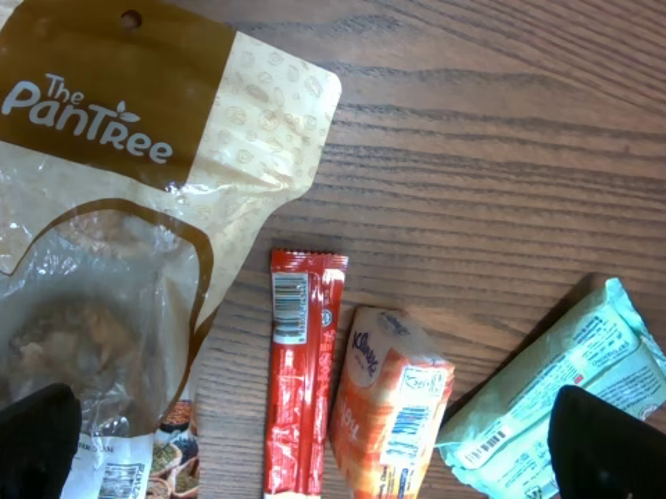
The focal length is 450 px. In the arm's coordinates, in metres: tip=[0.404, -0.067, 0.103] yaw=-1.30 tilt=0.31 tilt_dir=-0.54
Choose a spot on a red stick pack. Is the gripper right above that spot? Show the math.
Red stick pack: at (305, 272)
Spot straight below the gripper: (249, 268)
Gap right in the image ~ 0.023 m
Gap up in the image ~ -0.001 m
Image right, in the arm's axes = (cos(yaw), sin(yaw)) = (cos(-1.30), sin(-1.30)) = (0.267, -0.964)
Image up, in the arm's axes = (-sin(yaw), cos(yaw)) = (0.964, 0.267)
Move = gap right * image right + gap up * image up = 0.023 * (0.267, -0.964) + (-0.001) * (0.964, 0.267) = (0.005, -0.022) m
New position = tip + move = (0.404, -0.067) + (0.005, -0.022) = (0.409, -0.089) m
Distance to move = sqrt(0.005**2 + (-0.022)**2) = 0.023 m
Lined up (within 0.02 m)? 0.023 >= 0.02, so no
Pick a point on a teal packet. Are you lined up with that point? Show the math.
Teal packet: at (595, 352)
Spot straight below the gripper: (249, 268)
Gap right in the image ~ 0.169 m
Gap up in the image ~ -0.047 m
Image right, in the arm's axes = (cos(yaw), sin(yaw)) = (cos(-1.30), sin(-1.30)) = (0.267, -0.964)
Image up, in the arm's axes = (-sin(yaw), cos(yaw)) = (0.964, 0.267)
Move = gap right * image right + gap up * image up = 0.169 * (0.267, -0.964) + (-0.047) * (0.964, 0.267) = (0.000, -0.175) m
New position = tip + move = (0.404, -0.067) + (0.000, -0.175) = (0.404, -0.242) m
Distance to move = sqrt(0.000**2 + (-0.175)**2) = 0.175 m
Lined up (within 0.02 m)? 0.175 >= 0.02, so no
